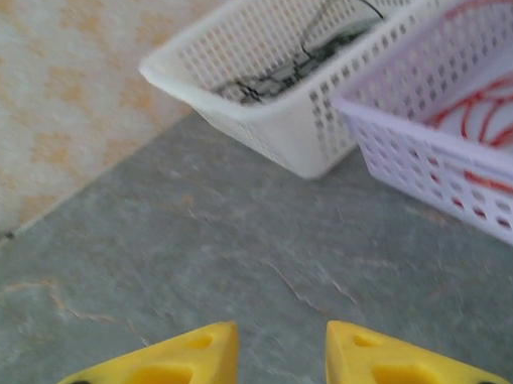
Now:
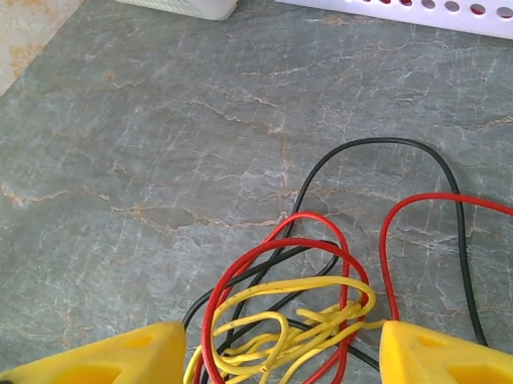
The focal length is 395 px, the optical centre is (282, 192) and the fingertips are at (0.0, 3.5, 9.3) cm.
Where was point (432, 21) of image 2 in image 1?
out of view
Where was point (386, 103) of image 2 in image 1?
[491, 347]
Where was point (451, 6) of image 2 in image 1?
out of view
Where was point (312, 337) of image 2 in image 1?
out of view
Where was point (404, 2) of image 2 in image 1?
out of view
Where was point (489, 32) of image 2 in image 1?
out of view
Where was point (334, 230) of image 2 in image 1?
out of view
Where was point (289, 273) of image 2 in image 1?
out of view
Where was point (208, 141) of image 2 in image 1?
[271, 317]
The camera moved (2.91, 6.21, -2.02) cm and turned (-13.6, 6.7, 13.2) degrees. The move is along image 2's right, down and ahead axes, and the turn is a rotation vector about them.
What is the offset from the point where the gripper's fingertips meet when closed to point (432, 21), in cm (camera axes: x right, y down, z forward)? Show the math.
In image 1: out of view, so can't triangulate
Depth by eye ≈ 24.8 cm
Right of the camera = (x - centre x) * depth / focal length = (432 - 282) * 24.8 / 395 = 9.4 cm
Down from the camera = (y - centre y) * depth / focal length = (21 - 192) * 24.8 / 395 = -10.7 cm
Offset = (right, down, depth) - fingertips = (9.4, -10.7, 24.8) - (0.0, 3.5, 9.3) = (9.4, -14.2, 15.5) cm
Would the fingertips close on that exact spot? no
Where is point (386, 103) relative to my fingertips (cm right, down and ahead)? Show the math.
In image 1: (491, 347)
Lens distortion: small
Without the rotation = (491, 347) rotated by (13.6, -6.7, -13.2) degrees = (444, 201)
Parallax in y = 201 - 103 = 98 px
Pixels from centre = 201 - 192 = 9 px
Depth = (focal length * move down - pixels from centre * move ahead) / parallax = (395 * 6.21 - 9 * (-2.02)) / 98 = (2452.95 - (-18.18)) / 98 = 2471.13 / 98 = 25.2 cm
Right of the camera = (x - centre x) * depth / focal length = (386 - 282) * 25.2 / 395 = 6.6 cm
Down from the camera = (y - centre y) * depth / focal length = (103 - 192) * 25.2 / 395 = -5.7 cm
Offset = (right, down, depth) - fingertips = (6.6, -5.7, 25.2) - (0.0, 3.5, 9.3) = (6.6, -9.2, 15.9) cm
Would the fingertips close on that exact spot? no
